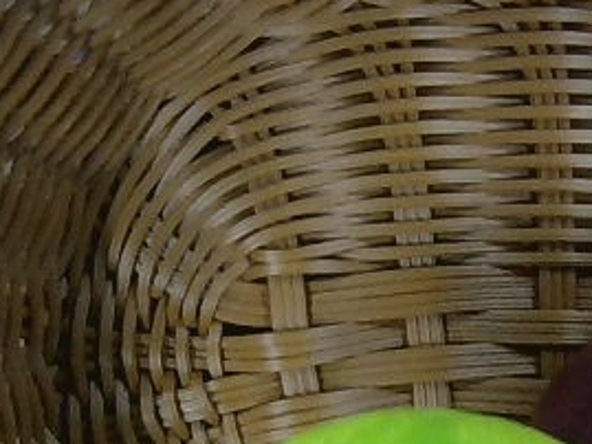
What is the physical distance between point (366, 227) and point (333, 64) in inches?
1.49

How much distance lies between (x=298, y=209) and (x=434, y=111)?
39 millimetres

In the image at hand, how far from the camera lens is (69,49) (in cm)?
20.5

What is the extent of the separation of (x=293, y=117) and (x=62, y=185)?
5.4 cm

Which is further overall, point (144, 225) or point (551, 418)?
point (144, 225)

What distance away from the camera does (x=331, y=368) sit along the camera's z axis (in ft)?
0.781

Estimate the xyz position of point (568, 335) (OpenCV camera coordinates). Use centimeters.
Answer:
(6.4, 2.6, 23.5)

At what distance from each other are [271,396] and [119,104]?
7.5 centimetres

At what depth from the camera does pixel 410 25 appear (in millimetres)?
239

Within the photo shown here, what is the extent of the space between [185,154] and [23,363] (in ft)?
0.196

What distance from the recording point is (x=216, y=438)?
0.239 m

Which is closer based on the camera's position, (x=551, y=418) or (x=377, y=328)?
(x=551, y=418)

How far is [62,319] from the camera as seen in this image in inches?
9.38

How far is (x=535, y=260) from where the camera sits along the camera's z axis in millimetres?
236

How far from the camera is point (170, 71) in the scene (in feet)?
0.755

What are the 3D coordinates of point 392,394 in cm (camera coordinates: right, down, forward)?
(2.3, 4.1, 23.7)

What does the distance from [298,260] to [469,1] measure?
72 millimetres

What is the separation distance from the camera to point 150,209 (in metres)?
0.238

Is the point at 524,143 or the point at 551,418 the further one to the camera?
the point at 524,143

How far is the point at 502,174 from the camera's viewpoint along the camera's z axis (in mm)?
238

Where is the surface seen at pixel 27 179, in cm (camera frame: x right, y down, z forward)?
(-5.6, -0.9, 21.6)
